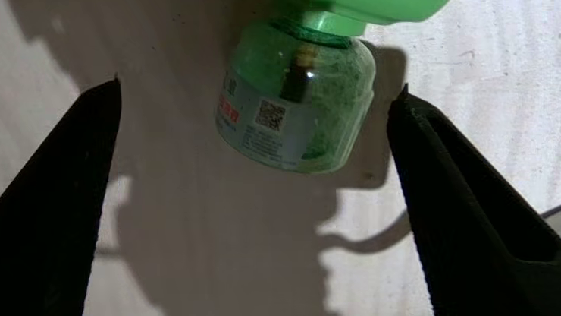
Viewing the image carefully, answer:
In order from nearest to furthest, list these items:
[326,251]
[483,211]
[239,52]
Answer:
[483,211] < [239,52] < [326,251]

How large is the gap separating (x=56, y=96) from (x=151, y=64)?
40 millimetres

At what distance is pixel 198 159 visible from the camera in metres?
0.19

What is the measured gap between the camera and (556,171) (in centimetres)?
19.8

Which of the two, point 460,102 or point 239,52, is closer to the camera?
point 239,52

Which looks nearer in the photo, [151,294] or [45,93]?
[45,93]

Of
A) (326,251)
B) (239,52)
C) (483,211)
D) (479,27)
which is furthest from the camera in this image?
(326,251)

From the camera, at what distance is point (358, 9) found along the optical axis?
12.7 centimetres

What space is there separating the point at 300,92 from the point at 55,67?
0.321 ft

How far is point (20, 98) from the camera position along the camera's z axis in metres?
0.18

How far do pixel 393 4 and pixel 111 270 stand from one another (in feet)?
0.54

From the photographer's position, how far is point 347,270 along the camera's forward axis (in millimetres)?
218

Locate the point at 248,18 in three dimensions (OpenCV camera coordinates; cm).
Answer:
(-1.2, -4.9, 16.9)

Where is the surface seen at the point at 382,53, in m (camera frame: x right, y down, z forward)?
(0.035, -0.037, 0.176)

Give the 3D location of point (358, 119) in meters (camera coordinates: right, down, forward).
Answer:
(0.023, -0.012, 0.151)

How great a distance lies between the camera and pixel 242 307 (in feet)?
0.75

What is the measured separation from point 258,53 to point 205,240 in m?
0.10

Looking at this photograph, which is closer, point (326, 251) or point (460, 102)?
point (460, 102)

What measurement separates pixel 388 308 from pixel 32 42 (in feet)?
0.61

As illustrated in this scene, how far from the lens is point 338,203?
203 mm

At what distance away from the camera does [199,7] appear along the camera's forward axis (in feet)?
0.55

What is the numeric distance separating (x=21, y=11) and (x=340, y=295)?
17.4cm

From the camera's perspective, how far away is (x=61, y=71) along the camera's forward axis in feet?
0.57
